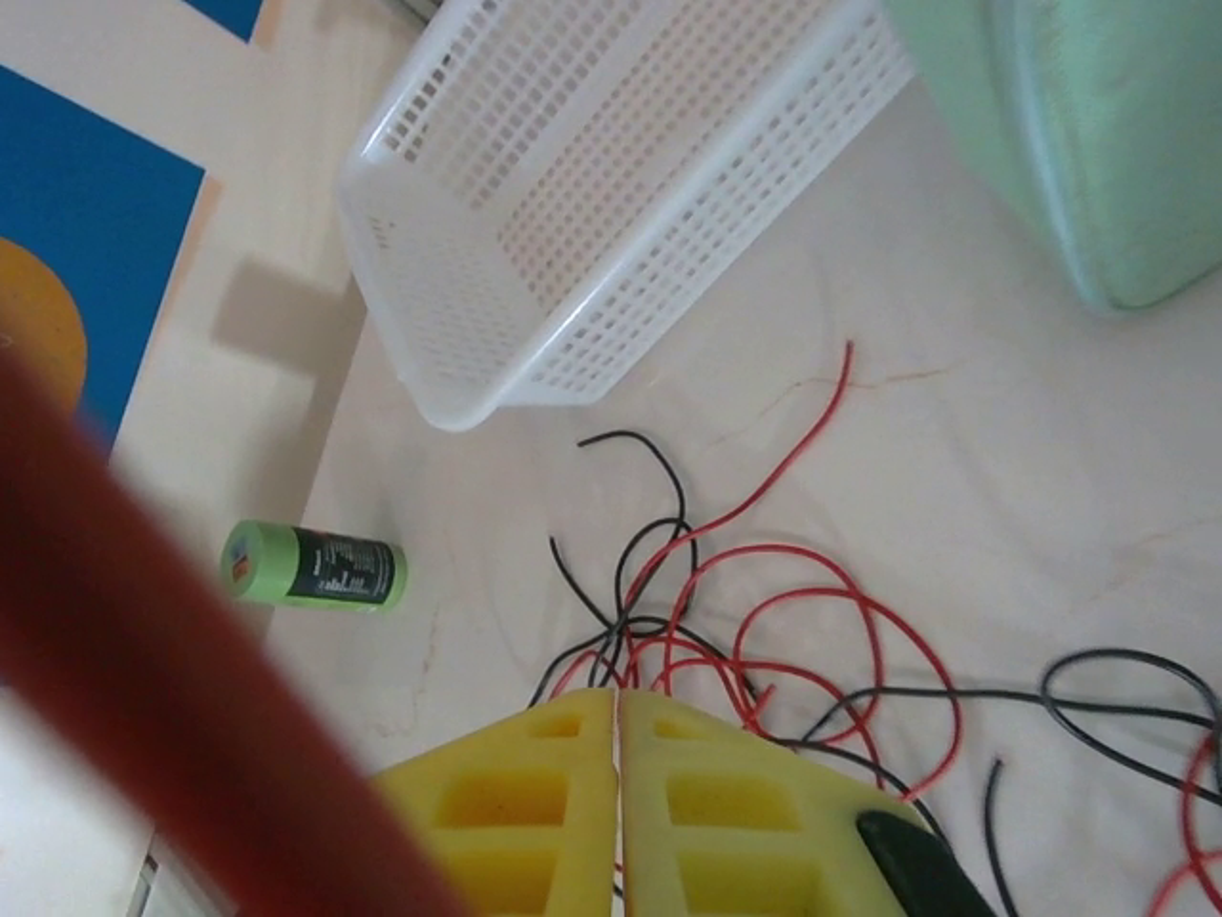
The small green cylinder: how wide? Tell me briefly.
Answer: Probably around 4.6 cm.
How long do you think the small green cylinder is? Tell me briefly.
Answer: I'd say 11.5 cm.
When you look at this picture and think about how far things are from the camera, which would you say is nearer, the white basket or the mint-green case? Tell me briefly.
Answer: Going with the mint-green case.
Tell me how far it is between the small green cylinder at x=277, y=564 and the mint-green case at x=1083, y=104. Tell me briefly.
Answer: Around 43.5 cm, point to point.
